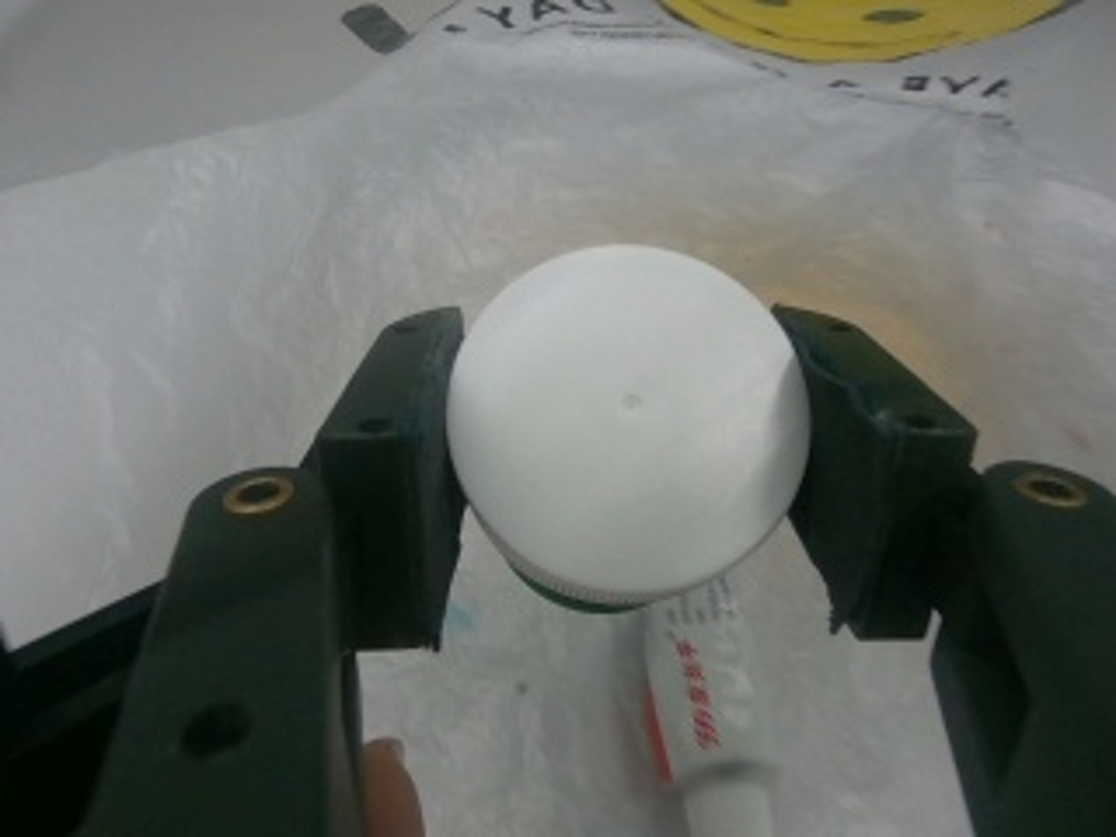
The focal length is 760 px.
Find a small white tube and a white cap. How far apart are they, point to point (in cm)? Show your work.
Small white tube: pixel (713, 734), depth ≈ 13.5 cm
White cap: pixel (727, 803), depth ≈ 13.0 cm
Offset across the image ≈ 1.0 cm
Depth offset = 13.5 - 13.0 = 0.5 cm
Distance = √(offset across the image² + depth offset²) = √(1.0² + 0.5²) = 1.1 cm
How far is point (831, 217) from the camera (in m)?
0.249
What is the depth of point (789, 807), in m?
0.143
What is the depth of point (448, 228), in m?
0.241
